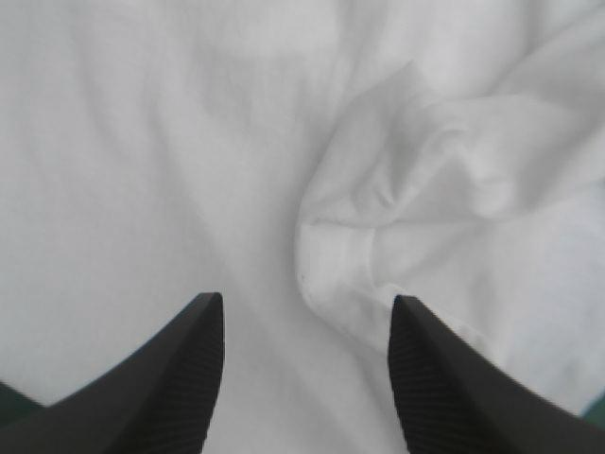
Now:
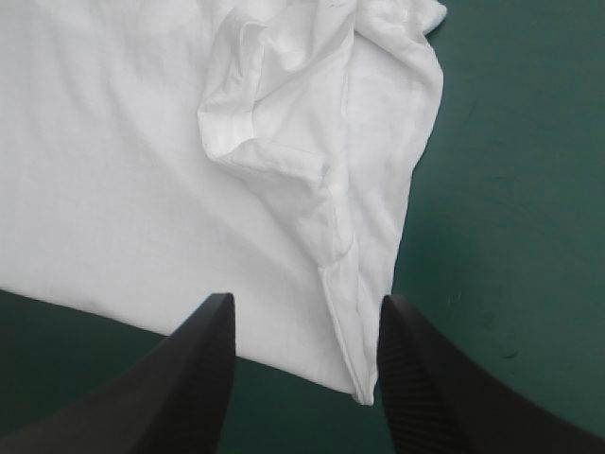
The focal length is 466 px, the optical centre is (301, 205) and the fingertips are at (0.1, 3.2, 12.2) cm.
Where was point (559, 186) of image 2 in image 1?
out of view
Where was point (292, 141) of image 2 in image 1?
[433, 298]
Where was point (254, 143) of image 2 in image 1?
[371, 291]
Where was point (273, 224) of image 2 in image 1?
[366, 395]
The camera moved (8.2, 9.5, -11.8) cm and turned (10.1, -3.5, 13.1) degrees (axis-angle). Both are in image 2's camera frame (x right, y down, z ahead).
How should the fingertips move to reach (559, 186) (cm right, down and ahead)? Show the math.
Same point in image 1: out of view, so can't triangulate
Depth ≈ 26.8 cm
Right of the camera ≈ 14.7 cm
Down from the camera ≈ -1.0 cm
Offset = (right, down, depth) − fingertips = (14.7, -1.0, 26.8) − (0.1, 3.2, 12.2) = (14.6, -4.2, 14.6) cm
Between the fingers? no
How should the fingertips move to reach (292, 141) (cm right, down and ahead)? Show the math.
Same point in image 1: (433, 298)
Lens distortion: small
Corrected for the turn = (433, 298) rotated by (-10.1, 3.5, -13.1) degrees = (500, 351)
Parallax in y = 351 − 141 = 210 px
Pixels from centre = 351 − 205 = 146 px
Depth = (focal length × move down − pixels from centre × move ahead) / parallax = (466 × 9.5 − 146 × (-11.8)) / 210 = (4427 − (-1722.8)) / 210 = 6149.8 / 210 = 29.3 cm
Right of the camera = (x − centre x) × depth / focal length = (292 − 301) × 29.3 / 466 = -0.6 cm
Down from the camera = (y − centre y) × depth / focal length = (141 − 205) × 29.3 / 466 = -4.0 cm
Offset = (right, down, depth) − fingertips = (-0.6, -4.0, 29.3) − (0.1, 3.2, 12.2) = (-0.7, -7.2, 17.1) cm
Between the fingers? no
